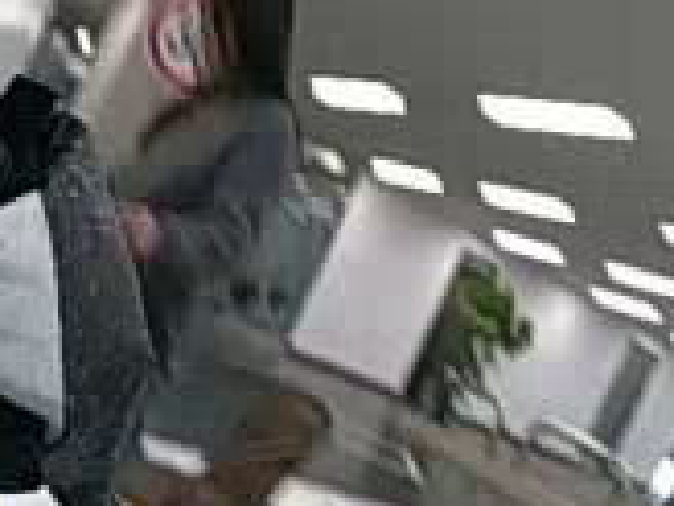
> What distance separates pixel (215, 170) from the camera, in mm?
1773
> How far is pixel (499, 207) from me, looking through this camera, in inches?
288.1
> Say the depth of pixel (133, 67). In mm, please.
6328
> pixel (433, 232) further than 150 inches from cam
Yep
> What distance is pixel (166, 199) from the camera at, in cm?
177.7
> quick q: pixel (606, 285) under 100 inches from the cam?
Nope
